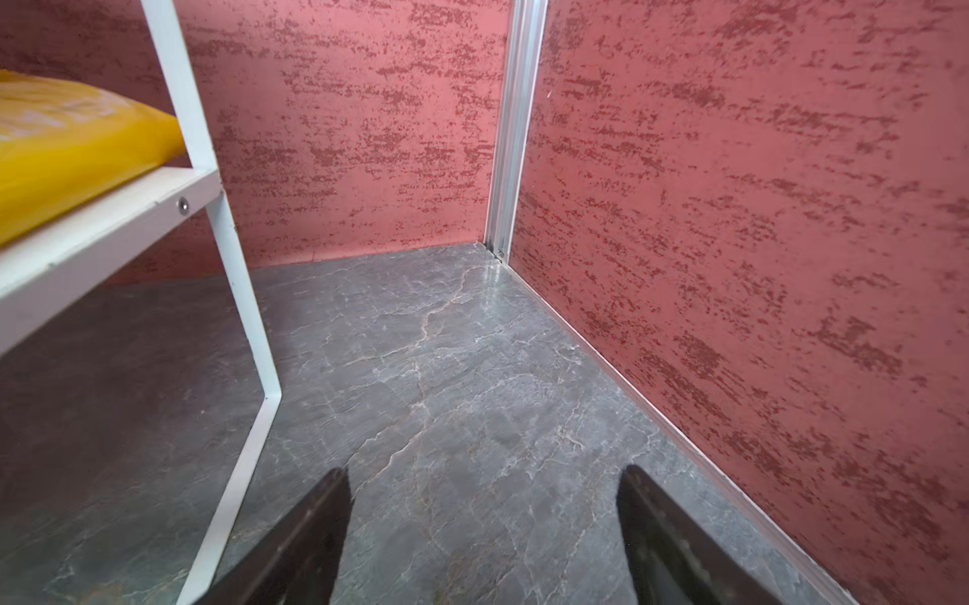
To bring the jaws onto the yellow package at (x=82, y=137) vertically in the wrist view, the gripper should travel eight centimetres up.
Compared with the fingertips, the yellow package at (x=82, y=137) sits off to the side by sixteen centimetres left.
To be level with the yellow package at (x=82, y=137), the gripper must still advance eight centimetres.
